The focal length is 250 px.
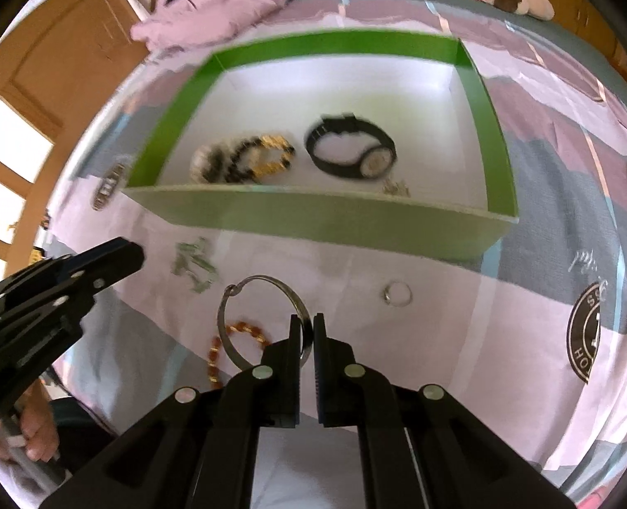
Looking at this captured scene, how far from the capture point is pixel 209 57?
21.1 centimetres

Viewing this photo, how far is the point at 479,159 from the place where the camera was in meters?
0.145

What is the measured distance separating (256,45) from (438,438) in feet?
1.092

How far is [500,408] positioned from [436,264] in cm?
12.2

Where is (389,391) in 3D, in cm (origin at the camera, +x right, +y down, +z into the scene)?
(2.3, 4.2, 6.7)

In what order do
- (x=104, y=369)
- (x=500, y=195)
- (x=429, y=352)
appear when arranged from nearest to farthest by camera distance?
(x=500, y=195) < (x=429, y=352) < (x=104, y=369)

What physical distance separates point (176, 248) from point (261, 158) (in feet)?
0.377

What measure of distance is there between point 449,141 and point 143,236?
1.049ft

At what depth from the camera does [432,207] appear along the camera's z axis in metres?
0.105

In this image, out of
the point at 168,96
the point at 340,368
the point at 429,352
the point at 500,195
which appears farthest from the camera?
the point at 168,96

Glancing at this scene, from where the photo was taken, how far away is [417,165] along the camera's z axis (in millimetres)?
190

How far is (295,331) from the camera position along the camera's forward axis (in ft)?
0.337

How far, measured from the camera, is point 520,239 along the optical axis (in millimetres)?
152

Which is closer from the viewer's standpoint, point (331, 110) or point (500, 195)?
point (500, 195)

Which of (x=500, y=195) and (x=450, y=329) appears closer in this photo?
(x=500, y=195)

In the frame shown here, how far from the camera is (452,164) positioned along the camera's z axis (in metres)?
0.183

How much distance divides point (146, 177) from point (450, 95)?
0.317 metres

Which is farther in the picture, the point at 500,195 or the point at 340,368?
the point at 500,195

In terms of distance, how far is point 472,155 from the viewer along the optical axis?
15.6 cm

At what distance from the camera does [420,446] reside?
0.173 feet

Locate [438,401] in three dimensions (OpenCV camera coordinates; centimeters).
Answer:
(3.9, 4.5, 6.1)

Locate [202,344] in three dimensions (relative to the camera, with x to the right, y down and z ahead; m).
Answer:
(-0.088, 0.072, 0.181)

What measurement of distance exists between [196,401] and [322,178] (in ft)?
0.596
